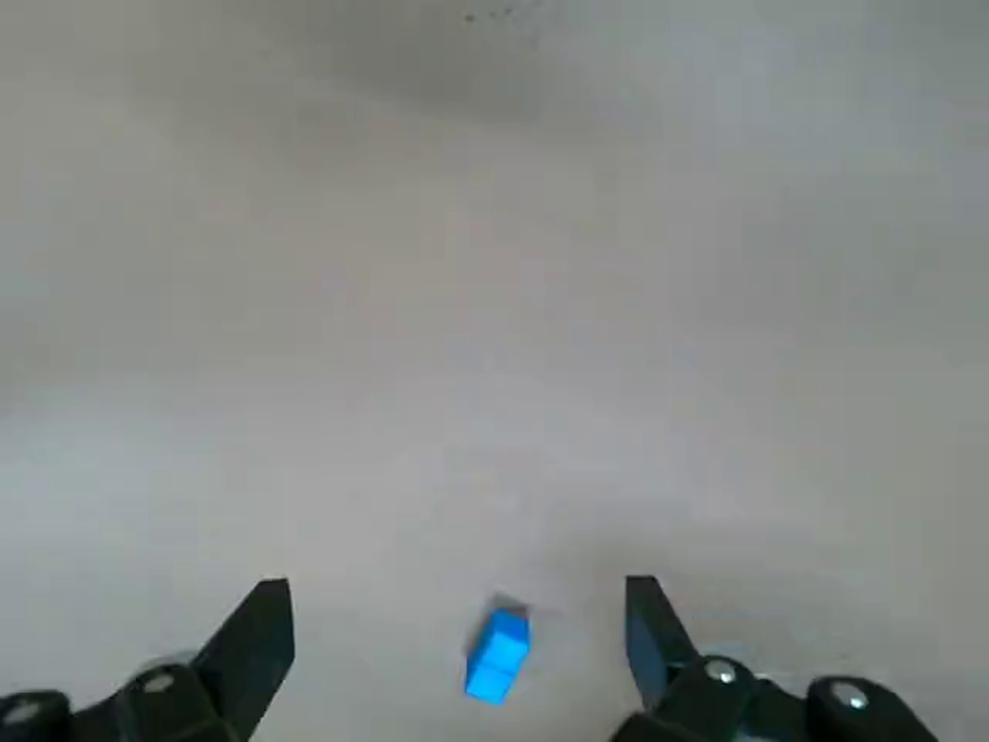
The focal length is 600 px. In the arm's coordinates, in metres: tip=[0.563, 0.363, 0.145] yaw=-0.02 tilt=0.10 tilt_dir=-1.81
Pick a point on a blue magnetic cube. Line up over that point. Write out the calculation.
Blue magnetic cube: at (499, 653)
Going straight down, the gripper lands at: (486, 426)
Gap right in the image ≈ 0.006 m
Gap up in the image ≈ -0.114 m
Image right, in the arm's axes = (cos(yaw), sin(yaw)) = (cos(-0.02), sin(-0.02)) = (1.000, -0.020)
Image up, in the arm's axes = (-sin(yaw), cos(yaw)) = (0.020, 1.000)
Move = gap right × image right + gap up × image up = 0.006 × (1.000, -0.020) + (-0.114) × (0.020, 1.000) = (0.004, -0.114) m
Goal = tip + move = (0.563, 0.363) + (0.004, -0.114) = (0.567, 0.249) m
Length of the move = √(0.004² + (-0.114)²) = 0.114 m
Lined up before the move (within 0.02 m)? 0.114 ≥ 0.02, so no
